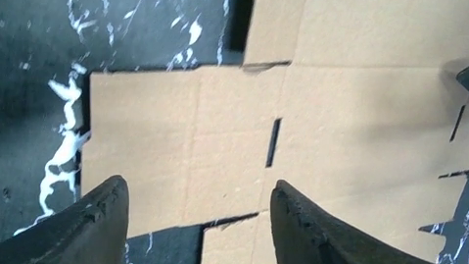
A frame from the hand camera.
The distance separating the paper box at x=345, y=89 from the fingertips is 140 millimetres.
